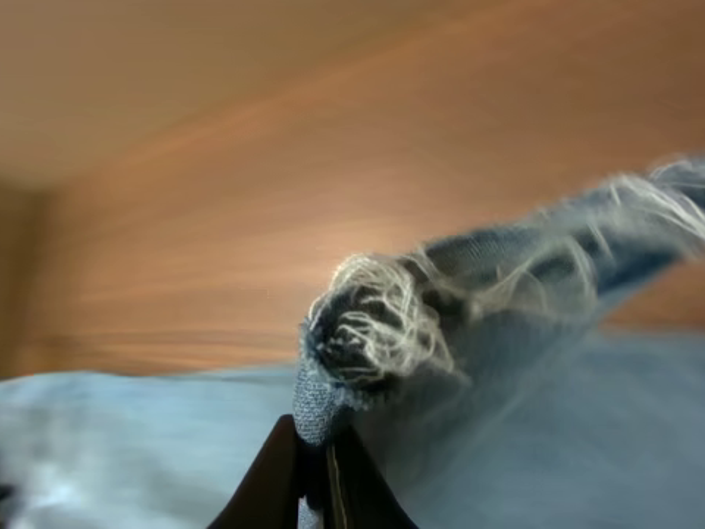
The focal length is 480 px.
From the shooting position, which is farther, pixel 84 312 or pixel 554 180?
pixel 84 312

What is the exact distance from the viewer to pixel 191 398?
39.7 centimetres

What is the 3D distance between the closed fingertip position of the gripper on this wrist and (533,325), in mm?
151

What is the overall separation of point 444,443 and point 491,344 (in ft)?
0.172

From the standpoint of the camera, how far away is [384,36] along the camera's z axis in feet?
1.093

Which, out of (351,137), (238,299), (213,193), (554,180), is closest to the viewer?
(554,180)

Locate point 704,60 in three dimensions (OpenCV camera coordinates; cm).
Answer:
(15.2, -8.8, 21.9)

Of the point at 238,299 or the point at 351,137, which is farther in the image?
the point at 238,299

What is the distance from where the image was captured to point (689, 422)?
7.55 inches

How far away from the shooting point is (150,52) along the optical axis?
0.375 metres

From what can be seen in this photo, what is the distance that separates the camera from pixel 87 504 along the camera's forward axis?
430 mm

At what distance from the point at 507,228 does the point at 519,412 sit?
0.087m

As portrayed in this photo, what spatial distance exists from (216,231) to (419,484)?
27.7cm

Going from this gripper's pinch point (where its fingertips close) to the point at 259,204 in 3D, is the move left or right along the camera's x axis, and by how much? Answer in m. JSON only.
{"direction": "left", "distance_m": 0.069}

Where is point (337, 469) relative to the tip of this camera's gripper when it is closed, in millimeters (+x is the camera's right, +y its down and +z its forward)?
(6, -5, -25)

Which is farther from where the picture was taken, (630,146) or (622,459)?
(630,146)

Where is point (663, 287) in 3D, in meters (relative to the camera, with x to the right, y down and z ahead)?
(0.130, 0.010, 0.212)

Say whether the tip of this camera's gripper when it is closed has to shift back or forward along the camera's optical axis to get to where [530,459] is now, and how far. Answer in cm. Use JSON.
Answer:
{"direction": "forward", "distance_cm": 12.1}

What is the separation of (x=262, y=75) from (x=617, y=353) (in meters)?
0.341

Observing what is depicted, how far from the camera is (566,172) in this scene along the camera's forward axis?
9.68 inches

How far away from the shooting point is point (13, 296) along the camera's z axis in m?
0.749

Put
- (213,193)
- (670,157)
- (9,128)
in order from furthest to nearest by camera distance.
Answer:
(9,128)
(213,193)
(670,157)

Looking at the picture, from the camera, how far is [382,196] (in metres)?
0.313

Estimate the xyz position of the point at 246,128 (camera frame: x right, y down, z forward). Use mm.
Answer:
(-95, -121, 416)

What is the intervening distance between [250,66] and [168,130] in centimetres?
16.1

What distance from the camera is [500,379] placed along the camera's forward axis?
222 millimetres

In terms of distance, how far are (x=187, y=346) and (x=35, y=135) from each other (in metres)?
0.360
